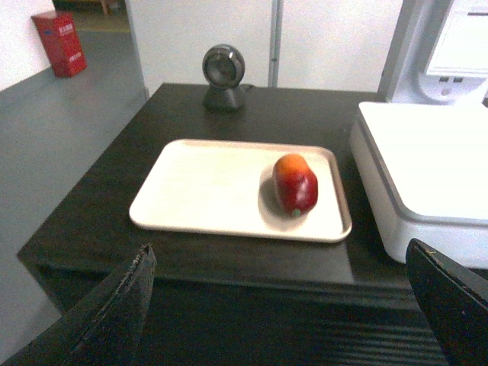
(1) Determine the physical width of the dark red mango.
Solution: 5.9 centimeters
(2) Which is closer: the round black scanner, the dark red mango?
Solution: The dark red mango
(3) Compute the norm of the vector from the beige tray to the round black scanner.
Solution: 30.7 centimeters
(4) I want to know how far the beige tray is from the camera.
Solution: 47.6 centimeters
